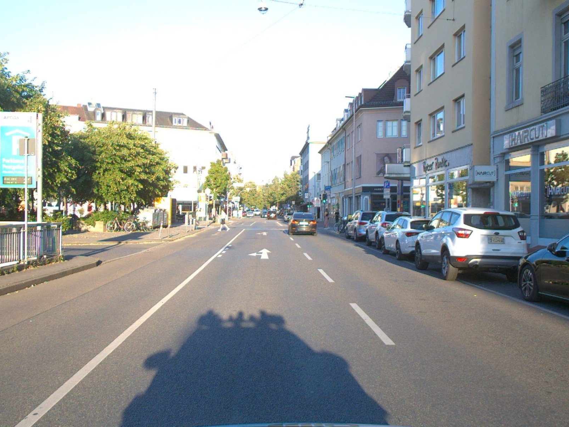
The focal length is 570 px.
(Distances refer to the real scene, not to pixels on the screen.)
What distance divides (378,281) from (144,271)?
247 inches

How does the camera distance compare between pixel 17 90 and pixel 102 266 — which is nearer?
pixel 102 266

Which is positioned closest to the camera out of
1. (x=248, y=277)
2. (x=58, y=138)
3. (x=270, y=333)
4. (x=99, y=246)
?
(x=270, y=333)

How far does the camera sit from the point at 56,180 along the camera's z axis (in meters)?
29.9

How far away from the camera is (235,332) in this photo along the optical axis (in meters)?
7.33

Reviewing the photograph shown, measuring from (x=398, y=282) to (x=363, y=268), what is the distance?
3.35 metres

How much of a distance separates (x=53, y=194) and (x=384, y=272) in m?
21.6

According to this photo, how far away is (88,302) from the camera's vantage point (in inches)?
385

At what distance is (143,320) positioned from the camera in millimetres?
8132

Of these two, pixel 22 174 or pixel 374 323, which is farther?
pixel 22 174

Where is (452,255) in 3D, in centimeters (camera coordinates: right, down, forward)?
(393, 93, 1344)

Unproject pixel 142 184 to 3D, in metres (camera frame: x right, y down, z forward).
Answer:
(-10.56, -2.03, 42.56)

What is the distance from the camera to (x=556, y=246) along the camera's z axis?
9603 millimetres

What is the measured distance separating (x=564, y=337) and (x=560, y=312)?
1.94 metres

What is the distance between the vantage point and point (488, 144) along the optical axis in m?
25.5

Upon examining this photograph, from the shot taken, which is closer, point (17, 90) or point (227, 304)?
point (227, 304)

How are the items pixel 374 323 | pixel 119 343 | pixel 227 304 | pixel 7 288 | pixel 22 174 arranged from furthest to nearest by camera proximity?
1. pixel 22 174
2. pixel 7 288
3. pixel 227 304
4. pixel 374 323
5. pixel 119 343

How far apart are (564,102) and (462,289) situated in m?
9.11

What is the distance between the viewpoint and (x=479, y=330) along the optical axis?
7.63m

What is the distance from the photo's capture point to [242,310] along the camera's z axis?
29.2ft

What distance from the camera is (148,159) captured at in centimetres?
4259

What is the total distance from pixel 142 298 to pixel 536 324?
21.1 feet

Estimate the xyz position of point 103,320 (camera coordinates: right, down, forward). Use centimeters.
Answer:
(-256, 143, 811)
